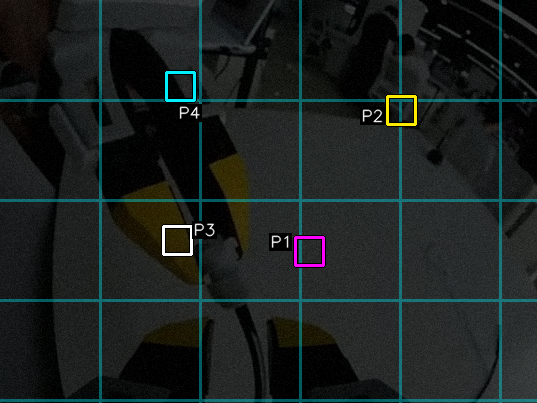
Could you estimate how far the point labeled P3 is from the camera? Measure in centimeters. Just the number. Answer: 9.8
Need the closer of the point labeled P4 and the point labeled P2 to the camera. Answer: point labeled P4
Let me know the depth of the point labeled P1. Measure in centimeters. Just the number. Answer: 35.9
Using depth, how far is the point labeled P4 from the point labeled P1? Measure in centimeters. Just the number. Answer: 29.4
